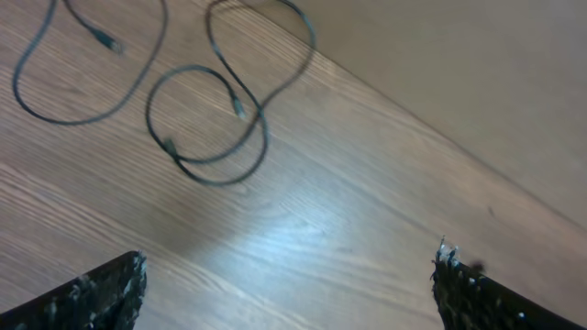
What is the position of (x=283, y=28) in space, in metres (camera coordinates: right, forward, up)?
(-0.017, 0.485, 0.223)

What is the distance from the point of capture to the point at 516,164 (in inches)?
19.74

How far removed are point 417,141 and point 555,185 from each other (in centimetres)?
24.3

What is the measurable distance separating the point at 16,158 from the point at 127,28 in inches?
8.79

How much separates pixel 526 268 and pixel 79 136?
0.746 m

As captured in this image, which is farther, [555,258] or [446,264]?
[555,258]

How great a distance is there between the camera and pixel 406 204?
488 millimetres

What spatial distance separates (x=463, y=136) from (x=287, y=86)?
31.0 centimetres

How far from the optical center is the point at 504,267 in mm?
515

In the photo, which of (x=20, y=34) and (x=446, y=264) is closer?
(x=446, y=264)

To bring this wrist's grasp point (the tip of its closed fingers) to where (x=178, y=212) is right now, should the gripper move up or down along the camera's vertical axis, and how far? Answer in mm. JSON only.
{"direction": "down", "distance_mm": 30}

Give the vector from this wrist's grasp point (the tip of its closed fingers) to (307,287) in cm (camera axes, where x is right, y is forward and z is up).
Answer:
(2.0, 33.4, -14.3)

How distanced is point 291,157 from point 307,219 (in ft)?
0.317

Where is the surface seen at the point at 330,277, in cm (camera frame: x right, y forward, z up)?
(5.3, 43.9, -16.5)

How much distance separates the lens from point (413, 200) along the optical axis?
1.614 feet

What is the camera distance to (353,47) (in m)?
0.448

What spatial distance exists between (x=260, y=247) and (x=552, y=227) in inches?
21.68

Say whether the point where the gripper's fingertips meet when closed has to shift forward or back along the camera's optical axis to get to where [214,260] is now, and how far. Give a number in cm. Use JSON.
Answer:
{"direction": "forward", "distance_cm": 30.9}

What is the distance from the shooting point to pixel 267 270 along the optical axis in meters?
0.419

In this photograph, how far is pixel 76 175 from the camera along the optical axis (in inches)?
15.00

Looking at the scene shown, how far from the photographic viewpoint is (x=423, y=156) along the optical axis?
51.1cm

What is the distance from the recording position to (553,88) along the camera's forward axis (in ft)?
1.145

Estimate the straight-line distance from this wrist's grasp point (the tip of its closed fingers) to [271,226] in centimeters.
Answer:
34.1

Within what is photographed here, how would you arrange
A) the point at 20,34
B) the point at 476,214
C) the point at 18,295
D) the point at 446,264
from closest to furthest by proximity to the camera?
the point at 446,264 < the point at 18,295 < the point at 20,34 < the point at 476,214

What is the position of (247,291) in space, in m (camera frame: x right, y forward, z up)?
(-0.065, 0.408, -0.174)

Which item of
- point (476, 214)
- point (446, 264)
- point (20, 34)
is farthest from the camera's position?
point (476, 214)

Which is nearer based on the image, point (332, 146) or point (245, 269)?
point (245, 269)
